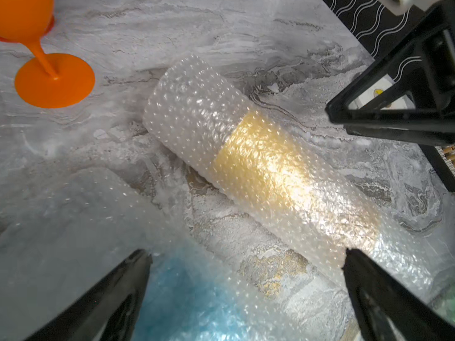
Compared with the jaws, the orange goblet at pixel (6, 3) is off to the left.
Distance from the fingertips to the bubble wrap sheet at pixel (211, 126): 13 cm.
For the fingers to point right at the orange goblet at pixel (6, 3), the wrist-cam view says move up.
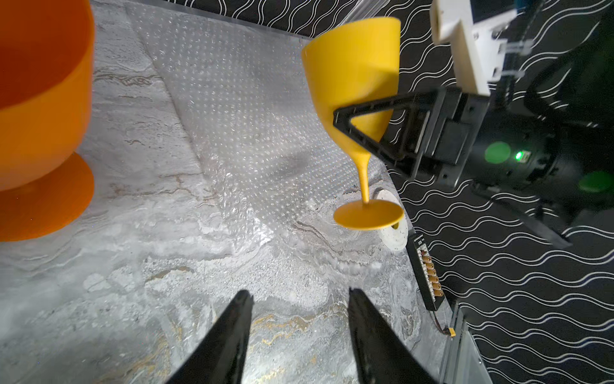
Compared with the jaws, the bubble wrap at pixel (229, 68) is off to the left.
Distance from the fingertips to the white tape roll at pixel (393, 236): 41 cm.
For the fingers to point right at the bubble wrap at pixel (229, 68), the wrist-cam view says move up.
